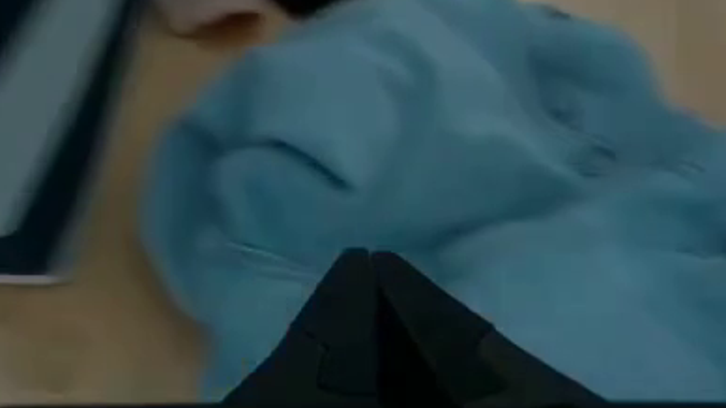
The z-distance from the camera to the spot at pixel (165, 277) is 0.265m.
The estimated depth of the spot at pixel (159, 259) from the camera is 0.264m.
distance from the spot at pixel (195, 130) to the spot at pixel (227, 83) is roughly 0.024m
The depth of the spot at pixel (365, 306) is 0.083m.
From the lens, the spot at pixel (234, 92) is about 0.241m away.
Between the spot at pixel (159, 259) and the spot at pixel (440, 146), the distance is 0.131m.
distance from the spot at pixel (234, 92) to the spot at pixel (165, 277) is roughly 0.089m
